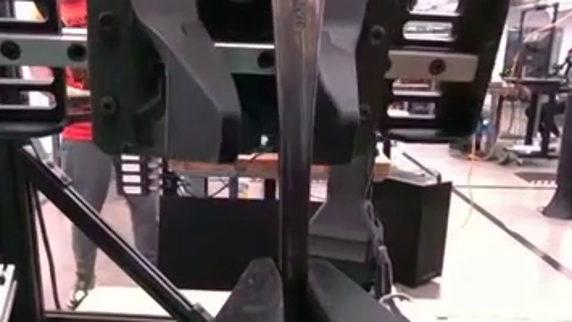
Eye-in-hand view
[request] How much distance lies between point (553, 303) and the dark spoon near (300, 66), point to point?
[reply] 293.7 cm
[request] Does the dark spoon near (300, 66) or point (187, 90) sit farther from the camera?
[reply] point (187, 90)
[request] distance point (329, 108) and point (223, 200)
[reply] 174.7 cm
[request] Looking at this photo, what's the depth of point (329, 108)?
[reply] 10.9 cm
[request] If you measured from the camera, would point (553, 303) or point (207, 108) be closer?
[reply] point (207, 108)
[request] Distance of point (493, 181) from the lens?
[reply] 481.2 cm
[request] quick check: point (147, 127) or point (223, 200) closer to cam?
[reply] point (147, 127)
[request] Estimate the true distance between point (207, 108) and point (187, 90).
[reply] 1.1 cm
